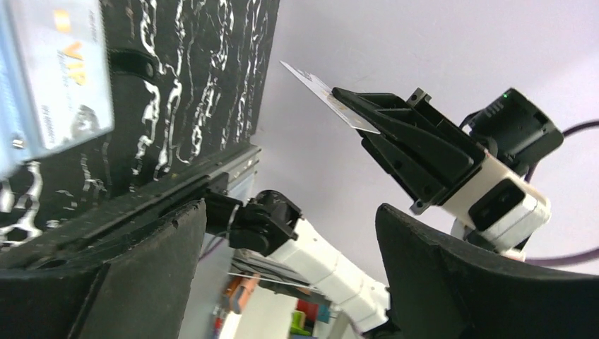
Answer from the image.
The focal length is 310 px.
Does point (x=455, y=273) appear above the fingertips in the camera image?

No

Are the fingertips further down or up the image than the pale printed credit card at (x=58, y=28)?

Down

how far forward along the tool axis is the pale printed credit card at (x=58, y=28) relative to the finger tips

Around 10.0 cm

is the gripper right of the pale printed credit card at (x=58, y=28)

Yes

